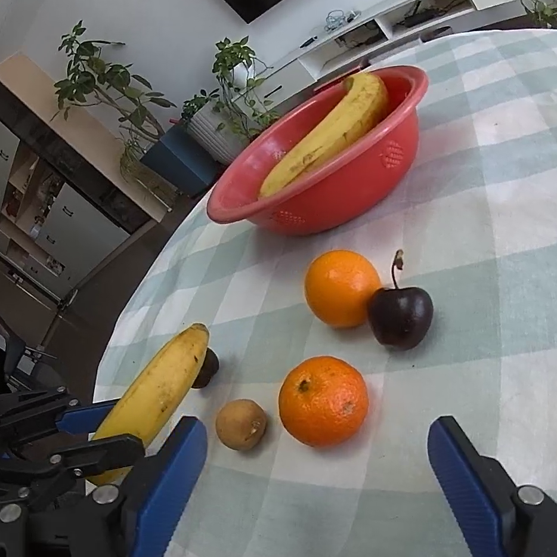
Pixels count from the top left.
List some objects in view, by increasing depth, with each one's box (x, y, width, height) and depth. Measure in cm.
- orange fruit: [278, 356, 91, 91]; 14.0 cm
- dark cherry: [368, 250, 66, 100]; 15.1 cm
- orange fruit: [304, 250, 77, 78]; 17.0 cm
- red plastic basket: [207, 66, 222, 170]; 20.7 cm
- green potted plant: [54, 20, 120, 181]; 161.5 cm
- white planter: [231, 63, 25, 26]; 178.4 cm
- white planter: [186, 103, 61, 63]; 203.1 cm
- blue planter: [141, 124, 82, 73]; 225.0 cm

